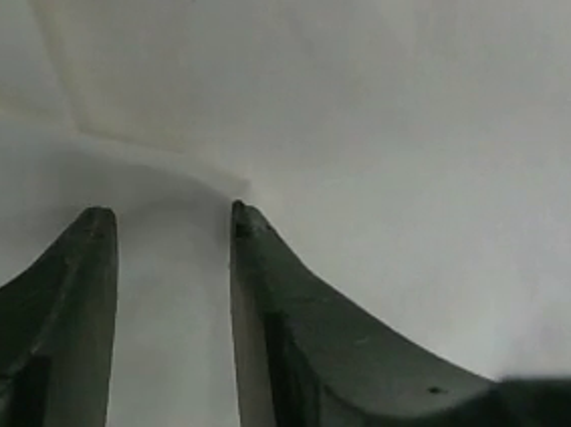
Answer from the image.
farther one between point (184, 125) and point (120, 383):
Point (120, 383).
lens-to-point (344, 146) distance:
16 cm.
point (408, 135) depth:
16 cm.
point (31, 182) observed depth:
17 cm.
